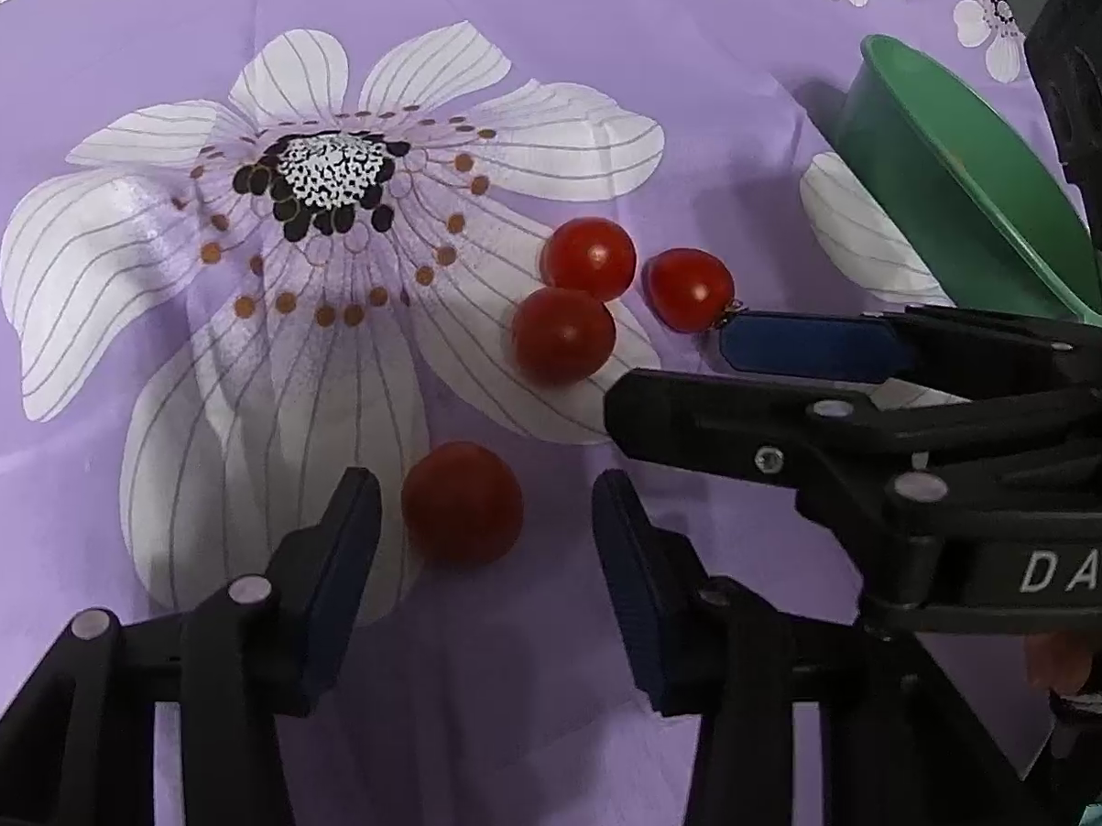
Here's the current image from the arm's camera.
**Question:** How wide should I open the fingers to get around the red cherry tomato located at (460, 497)? Tell me briefly.
**Answer:** Roughly 27 millimetres.

